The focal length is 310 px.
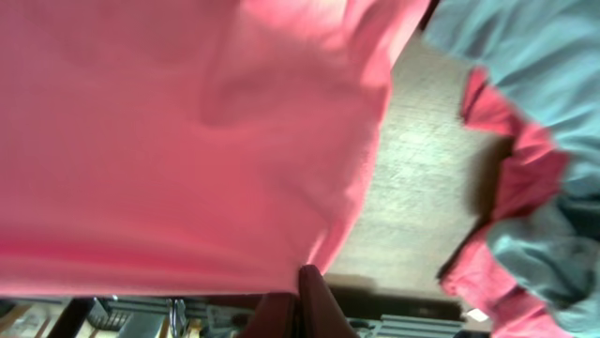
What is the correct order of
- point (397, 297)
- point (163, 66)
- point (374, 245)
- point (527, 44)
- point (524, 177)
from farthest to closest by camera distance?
point (397, 297) → point (374, 245) → point (524, 177) → point (163, 66) → point (527, 44)

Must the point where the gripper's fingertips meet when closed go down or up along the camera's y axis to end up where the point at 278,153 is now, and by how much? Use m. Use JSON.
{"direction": "up", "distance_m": 0.044}

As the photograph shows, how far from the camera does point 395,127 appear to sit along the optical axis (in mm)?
211

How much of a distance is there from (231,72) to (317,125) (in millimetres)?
58

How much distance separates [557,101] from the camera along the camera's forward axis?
15.2 centimetres

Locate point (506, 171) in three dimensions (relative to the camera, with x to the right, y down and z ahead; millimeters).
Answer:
(153, 2, 221)

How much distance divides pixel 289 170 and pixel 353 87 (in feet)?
0.207

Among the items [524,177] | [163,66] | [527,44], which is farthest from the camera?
[524,177]

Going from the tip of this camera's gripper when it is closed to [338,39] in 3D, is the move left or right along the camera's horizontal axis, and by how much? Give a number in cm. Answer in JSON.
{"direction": "right", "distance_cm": 2.3}

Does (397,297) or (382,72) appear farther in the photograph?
(397,297)

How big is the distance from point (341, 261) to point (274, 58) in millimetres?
220

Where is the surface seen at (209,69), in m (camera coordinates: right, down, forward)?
(-0.049, -0.055, 0.170)

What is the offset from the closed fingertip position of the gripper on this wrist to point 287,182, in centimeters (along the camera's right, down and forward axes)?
(-0.6, -2.6, 9.9)

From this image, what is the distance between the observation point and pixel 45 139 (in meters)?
0.175

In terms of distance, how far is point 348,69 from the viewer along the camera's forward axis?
0.172 metres

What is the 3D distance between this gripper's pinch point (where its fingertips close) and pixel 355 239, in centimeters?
20.5

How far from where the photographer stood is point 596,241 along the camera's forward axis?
0.180m

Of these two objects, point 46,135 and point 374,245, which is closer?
point 46,135

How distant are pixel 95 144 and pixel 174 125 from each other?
48 millimetres

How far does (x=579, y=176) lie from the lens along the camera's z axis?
182mm

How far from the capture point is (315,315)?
0.201 ft

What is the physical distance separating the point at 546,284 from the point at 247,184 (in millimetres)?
212

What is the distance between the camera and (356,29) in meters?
0.162

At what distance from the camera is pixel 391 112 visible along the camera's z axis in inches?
8.03

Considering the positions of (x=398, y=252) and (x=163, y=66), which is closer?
(x=163, y=66)

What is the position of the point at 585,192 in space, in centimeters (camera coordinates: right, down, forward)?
(17.8, 1.5, 18.6)

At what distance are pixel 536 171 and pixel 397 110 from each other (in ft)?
0.332
